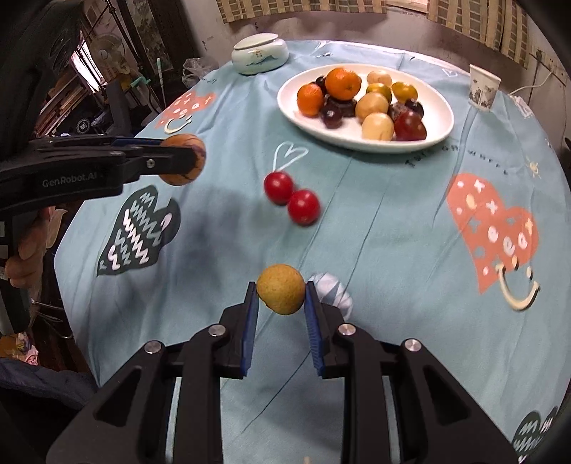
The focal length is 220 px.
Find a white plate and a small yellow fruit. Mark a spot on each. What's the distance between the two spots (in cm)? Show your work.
White plate: at (439, 116), depth ~ 21.7 cm
Small yellow fruit: at (280, 284), depth ~ 10.4 cm
Difference in the image plane ~ 29.0 cm
Depth difference = 21.7 - 10.4 = 11.3 cm
Total distance = sqrt(difference in the image plane**2 + depth difference**2) = sqrt(29.0**2 + 11.3**2) = 31.1 cm
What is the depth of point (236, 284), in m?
0.188
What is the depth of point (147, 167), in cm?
10.3
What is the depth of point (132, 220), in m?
0.252
